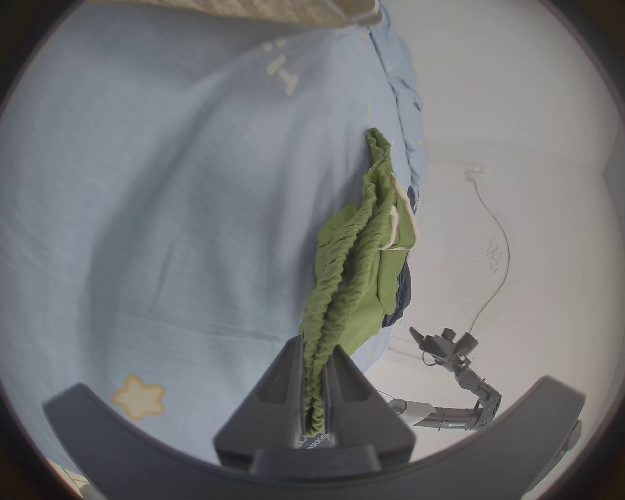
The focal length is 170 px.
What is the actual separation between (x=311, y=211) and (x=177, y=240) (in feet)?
0.367

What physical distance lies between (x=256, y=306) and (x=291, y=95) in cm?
17.0

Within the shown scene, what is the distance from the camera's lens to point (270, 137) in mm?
103

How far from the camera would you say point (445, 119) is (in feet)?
3.426

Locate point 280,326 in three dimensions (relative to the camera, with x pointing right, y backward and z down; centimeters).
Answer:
(-2.9, -14.2, 6.8)

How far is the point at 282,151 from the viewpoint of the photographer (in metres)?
0.115

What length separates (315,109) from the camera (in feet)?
0.436

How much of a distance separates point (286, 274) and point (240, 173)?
0.086m

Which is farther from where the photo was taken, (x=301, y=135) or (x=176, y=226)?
(x=301, y=135)

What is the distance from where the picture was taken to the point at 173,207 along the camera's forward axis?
6.7 centimetres

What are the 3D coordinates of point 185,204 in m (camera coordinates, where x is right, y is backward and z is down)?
(-0.064, -0.072, -0.023)

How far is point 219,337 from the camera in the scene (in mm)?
97

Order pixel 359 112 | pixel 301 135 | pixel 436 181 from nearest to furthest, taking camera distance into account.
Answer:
pixel 301 135, pixel 359 112, pixel 436 181

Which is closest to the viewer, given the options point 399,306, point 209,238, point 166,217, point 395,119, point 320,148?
point 166,217

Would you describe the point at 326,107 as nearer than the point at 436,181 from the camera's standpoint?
Yes

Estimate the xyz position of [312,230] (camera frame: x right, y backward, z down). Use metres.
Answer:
(0.000, -0.161, -0.019)

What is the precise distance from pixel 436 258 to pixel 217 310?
1.139 m

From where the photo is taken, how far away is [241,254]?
105 mm

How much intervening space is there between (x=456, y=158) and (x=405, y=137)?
1064 millimetres

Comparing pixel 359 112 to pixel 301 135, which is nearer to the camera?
pixel 301 135

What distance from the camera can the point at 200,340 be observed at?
0.085 m

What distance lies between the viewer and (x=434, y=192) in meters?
1.038

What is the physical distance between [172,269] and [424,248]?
117.9cm
